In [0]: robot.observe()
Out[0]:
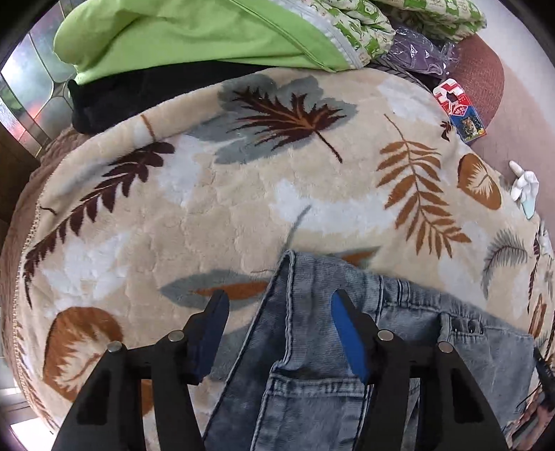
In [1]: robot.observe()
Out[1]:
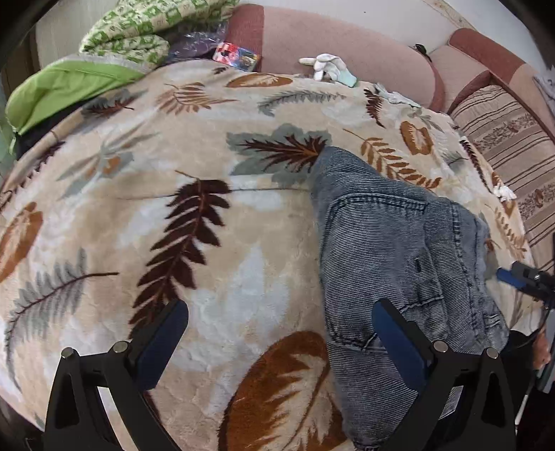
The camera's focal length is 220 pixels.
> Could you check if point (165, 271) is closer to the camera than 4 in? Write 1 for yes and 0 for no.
0
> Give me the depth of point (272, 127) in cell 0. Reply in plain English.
About 7.7 in.
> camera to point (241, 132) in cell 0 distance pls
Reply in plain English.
Somewhere near 7.5 in.
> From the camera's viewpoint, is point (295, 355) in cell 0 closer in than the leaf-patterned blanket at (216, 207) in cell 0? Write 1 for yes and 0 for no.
1
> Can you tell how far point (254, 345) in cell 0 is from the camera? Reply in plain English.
Maybe 5.0 in.
